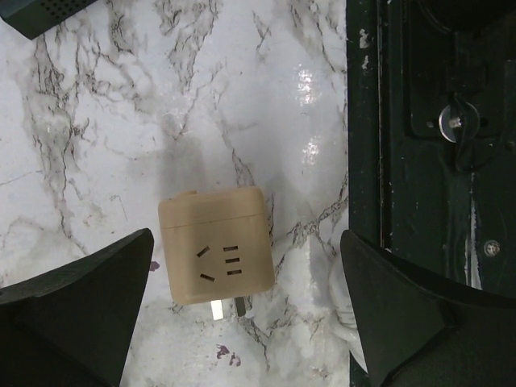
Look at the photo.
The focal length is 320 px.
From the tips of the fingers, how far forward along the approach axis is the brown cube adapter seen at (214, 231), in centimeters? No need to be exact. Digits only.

1

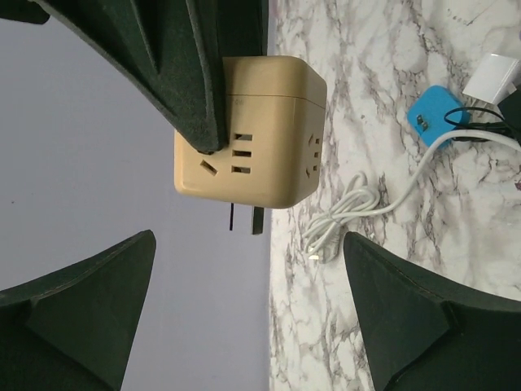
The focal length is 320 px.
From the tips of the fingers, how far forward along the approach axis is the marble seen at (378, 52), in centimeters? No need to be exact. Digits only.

40

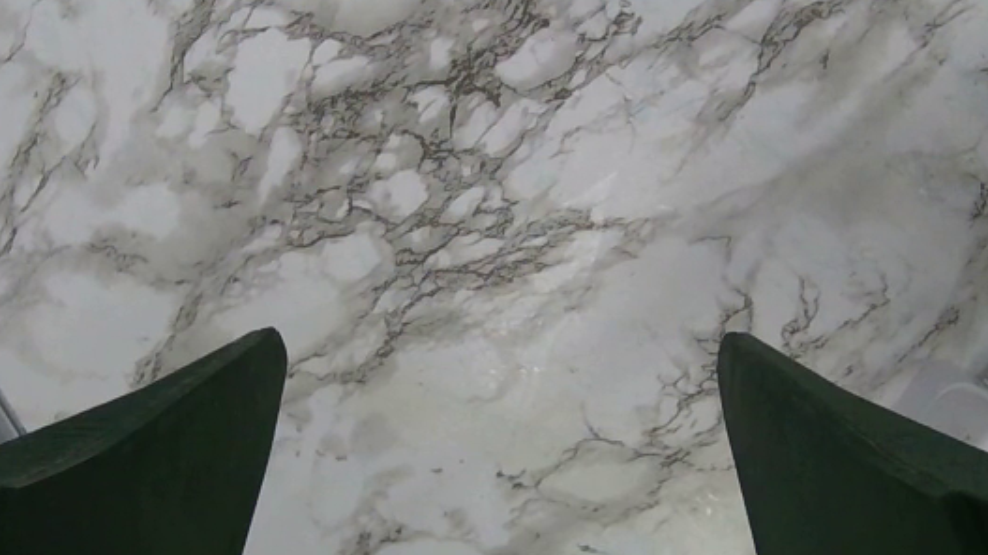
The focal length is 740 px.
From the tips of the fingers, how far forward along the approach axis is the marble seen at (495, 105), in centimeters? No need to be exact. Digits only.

19

